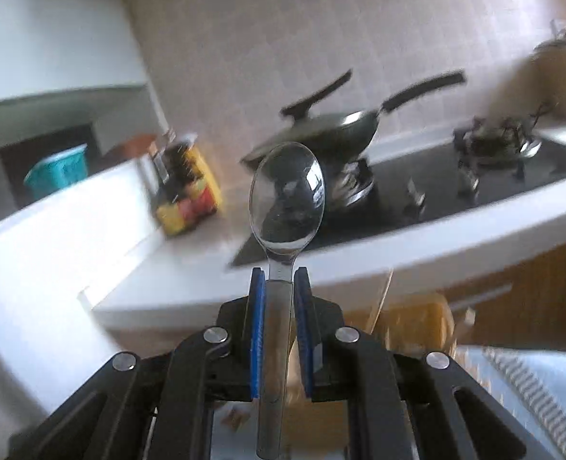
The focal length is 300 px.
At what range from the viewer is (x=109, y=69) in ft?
2.195

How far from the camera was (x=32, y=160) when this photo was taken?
693mm

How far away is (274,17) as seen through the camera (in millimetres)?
706

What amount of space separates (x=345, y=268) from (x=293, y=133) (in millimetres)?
260

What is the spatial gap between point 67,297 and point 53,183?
33.0cm

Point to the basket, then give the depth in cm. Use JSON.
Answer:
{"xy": [416, 318], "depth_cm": 21.1}

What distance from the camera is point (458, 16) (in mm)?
585

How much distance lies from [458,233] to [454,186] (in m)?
0.161

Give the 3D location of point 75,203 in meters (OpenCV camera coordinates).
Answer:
(-0.462, -0.051, 0.539)

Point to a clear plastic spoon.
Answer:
(286, 196)

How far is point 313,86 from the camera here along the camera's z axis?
0.780 meters

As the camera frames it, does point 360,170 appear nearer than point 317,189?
No

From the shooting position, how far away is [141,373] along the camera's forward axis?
0.065 m

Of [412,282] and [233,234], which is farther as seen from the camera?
[233,234]

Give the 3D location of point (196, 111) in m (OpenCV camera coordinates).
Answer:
(-0.282, -0.382, 0.877)

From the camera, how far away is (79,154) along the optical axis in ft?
2.174

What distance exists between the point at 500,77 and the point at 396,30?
36.5 centimetres

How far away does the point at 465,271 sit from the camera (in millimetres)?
309

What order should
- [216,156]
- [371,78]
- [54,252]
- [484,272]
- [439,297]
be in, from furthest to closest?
1. [216,156]
2. [371,78]
3. [54,252]
4. [484,272]
5. [439,297]
